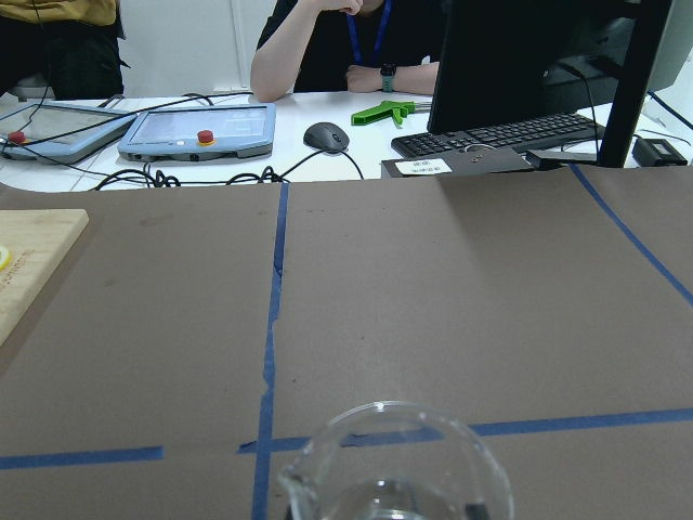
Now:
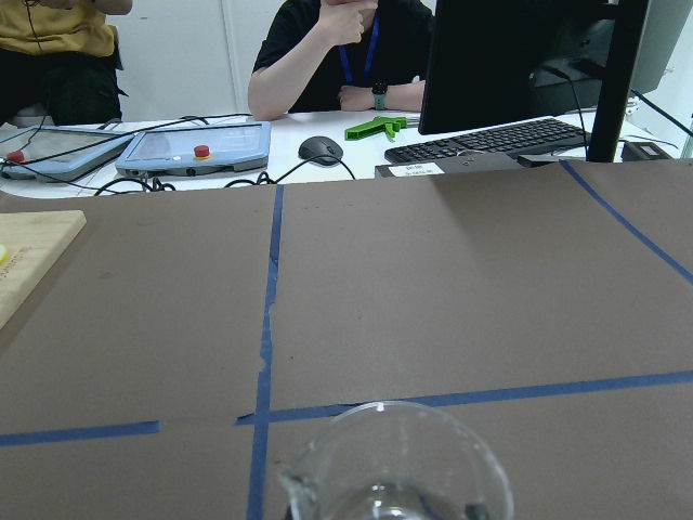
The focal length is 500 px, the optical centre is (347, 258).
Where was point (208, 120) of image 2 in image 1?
[211, 99]
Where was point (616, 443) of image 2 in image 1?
[612, 485]
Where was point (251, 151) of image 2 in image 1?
[255, 137]
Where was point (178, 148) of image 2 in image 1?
[181, 132]
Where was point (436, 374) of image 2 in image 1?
[437, 403]
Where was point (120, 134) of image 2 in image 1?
[123, 114]
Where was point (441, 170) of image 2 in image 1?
[449, 168]
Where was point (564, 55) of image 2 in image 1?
[581, 53]
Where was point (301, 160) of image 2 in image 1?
[307, 149]
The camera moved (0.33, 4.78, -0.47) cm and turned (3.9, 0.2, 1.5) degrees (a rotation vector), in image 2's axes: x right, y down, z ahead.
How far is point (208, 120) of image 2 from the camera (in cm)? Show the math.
In image 1: (211, 99)
Lens distortion: small
With the camera's turn undone = (211, 99) rotated by (-3.9, -0.2, -1.5) degrees = (208, 139)
Parallax in y = 139 - 120 = 19 px
Pixels from centre = 139 - 258 = -119 px
Depth = (focal length * move down - pixels from centre * move ahead) / parallax = (500 * 4.78 - (-119) * (-0.47)) / 19 = (2390 - 55.93) / 19 = 2334.07 / 19 = 122.8 cm
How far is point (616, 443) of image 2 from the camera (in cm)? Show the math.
In image 1: (612, 485)
Lens distortion: small
With the camera's turn undone = (612, 485) rotated by (-3.9, -0.2, -1.5) degrees = (625, 520)
Parallax in y = 520 - 443 = 77 px
Pixels from centre = 520 - 258 = 262 px
Depth = (focal length * move down - pixels from centre * move ahead) / parallax = (500 * 4.78 - 262 * (-0.47)) / 77 = (2390 - (-123.14)) / 77 = 2513.14 / 77 = 32.6 cm
